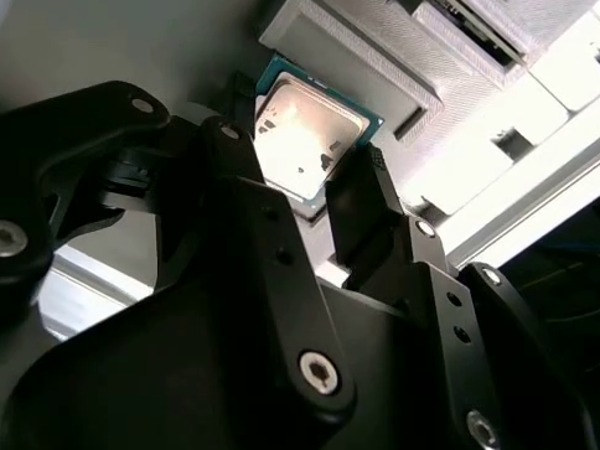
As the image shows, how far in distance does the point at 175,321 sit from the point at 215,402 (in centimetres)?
1.4

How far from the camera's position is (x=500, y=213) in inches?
7.86

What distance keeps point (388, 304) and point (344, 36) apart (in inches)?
3.03

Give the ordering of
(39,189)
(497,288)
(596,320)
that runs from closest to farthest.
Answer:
(39,189) → (497,288) → (596,320)

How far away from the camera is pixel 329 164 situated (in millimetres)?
154

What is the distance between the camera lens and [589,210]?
1167mm

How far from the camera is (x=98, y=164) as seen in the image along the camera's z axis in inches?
3.91

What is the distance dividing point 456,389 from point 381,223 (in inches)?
2.42

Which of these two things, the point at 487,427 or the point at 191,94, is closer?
the point at 487,427

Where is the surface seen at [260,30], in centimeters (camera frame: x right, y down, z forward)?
(-1.1, -5.7, 14.0)

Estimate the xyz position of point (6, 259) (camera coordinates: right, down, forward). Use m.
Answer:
(-0.038, 0.005, 0.062)

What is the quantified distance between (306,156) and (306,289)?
3.07 inches

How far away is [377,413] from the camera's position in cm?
7.5

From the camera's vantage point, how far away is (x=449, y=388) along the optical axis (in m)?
0.078

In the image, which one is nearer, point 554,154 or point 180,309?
point 180,309

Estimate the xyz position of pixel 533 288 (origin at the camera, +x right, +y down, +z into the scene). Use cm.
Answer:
(62.7, 16.8, 137.4)

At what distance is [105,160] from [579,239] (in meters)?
1.335

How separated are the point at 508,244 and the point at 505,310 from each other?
0.332 ft

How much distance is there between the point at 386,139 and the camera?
0.165 m

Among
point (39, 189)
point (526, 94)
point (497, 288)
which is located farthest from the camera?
point (526, 94)

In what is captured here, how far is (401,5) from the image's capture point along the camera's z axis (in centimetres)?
13.4

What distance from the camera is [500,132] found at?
178mm

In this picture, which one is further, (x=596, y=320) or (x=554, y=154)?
(x=596, y=320)
